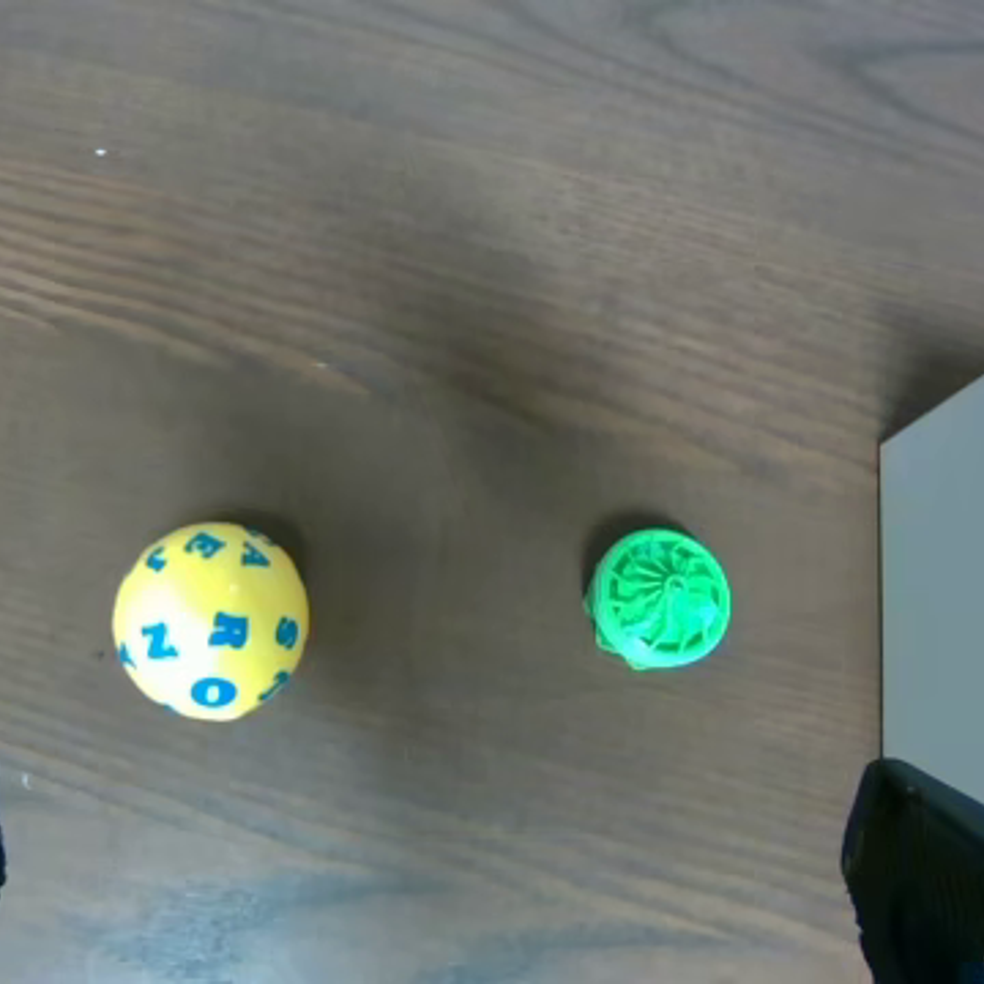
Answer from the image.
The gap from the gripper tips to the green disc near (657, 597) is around 248 mm.
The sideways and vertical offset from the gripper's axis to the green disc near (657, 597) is 90 mm right and 105 mm down.
